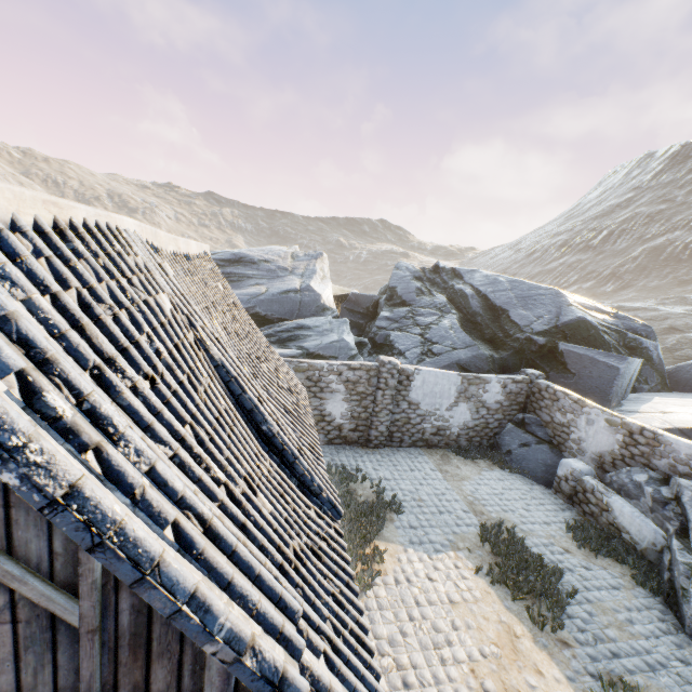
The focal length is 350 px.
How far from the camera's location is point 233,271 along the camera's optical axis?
74.2 feet

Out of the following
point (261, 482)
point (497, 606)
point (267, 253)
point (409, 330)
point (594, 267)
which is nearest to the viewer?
point (261, 482)

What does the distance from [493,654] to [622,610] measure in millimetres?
3421

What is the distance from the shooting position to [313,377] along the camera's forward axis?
37.4 feet

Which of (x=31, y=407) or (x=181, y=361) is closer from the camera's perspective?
(x=31, y=407)

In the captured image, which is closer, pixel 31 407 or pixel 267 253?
pixel 31 407

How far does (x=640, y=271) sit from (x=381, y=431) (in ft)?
252

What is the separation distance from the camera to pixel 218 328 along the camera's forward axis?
4.97 meters

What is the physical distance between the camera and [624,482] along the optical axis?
952 centimetres

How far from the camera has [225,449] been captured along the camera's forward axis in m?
2.54

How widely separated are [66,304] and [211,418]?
1229 millimetres

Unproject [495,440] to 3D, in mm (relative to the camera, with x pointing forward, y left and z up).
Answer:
(13242, -5731, -3621)

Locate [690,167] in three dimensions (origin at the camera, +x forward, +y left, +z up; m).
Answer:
(77.81, -77.45, 40.24)

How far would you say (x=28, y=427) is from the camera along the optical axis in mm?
1103

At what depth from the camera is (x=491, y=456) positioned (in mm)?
12648

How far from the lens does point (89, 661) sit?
5.57 ft

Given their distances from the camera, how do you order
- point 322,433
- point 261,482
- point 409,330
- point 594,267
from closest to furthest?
point 261,482 < point 322,433 < point 409,330 < point 594,267

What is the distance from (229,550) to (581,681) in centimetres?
739

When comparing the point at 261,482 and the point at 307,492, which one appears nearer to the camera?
the point at 261,482

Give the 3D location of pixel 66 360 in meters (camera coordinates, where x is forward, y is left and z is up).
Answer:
(1.52, 1.22, -0.06)

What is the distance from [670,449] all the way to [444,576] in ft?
22.7

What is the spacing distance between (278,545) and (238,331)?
171 inches

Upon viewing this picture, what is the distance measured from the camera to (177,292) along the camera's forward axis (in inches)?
137
